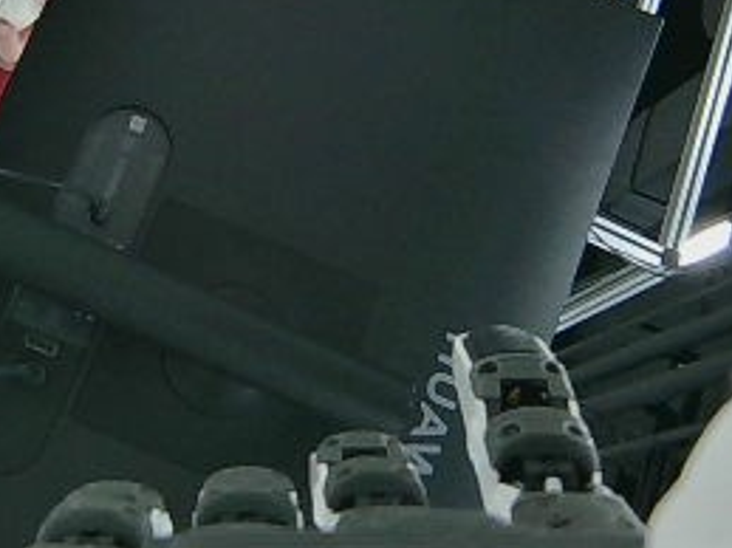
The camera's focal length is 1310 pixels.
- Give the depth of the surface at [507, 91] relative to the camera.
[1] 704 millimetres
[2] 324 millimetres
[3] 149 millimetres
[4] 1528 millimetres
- 1
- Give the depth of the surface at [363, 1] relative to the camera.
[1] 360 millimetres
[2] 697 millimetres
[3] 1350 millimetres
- 2
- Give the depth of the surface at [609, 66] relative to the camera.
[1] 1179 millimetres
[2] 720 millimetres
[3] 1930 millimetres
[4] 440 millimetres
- 2
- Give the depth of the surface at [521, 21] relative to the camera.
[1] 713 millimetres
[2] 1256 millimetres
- 1
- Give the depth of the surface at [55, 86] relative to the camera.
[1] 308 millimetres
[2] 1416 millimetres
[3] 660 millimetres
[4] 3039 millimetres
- 3
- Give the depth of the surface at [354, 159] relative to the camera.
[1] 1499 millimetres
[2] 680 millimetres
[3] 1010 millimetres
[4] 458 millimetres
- 2
